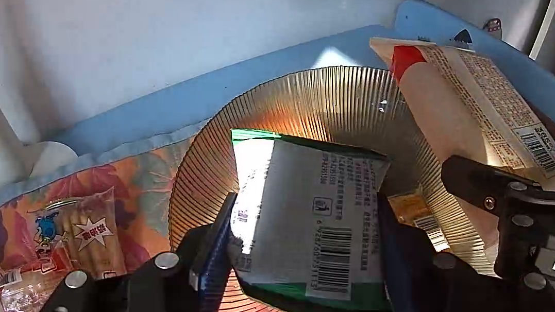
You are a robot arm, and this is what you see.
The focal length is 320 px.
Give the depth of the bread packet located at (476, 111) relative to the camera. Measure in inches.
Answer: Roughly 5.8 in
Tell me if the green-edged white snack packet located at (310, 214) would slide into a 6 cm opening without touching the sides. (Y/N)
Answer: Y
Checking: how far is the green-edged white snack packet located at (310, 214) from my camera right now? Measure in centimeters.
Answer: Roughly 10.0 cm
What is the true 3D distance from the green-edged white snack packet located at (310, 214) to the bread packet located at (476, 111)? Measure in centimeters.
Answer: Roughly 10.5 cm
